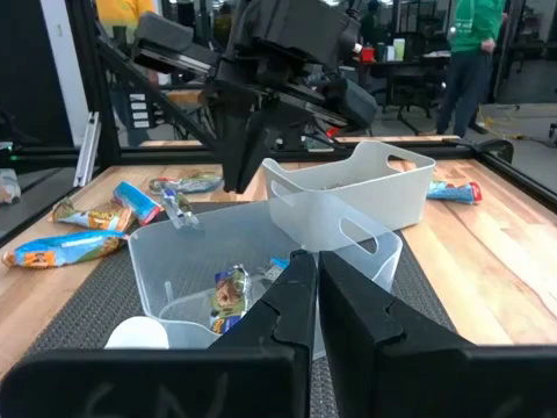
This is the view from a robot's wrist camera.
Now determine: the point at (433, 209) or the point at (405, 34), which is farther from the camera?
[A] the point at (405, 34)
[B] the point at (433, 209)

A

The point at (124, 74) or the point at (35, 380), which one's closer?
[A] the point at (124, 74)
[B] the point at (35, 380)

B

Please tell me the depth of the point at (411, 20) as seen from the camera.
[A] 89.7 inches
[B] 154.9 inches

B

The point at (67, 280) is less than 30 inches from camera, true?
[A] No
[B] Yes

B

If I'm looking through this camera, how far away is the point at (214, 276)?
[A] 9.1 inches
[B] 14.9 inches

B

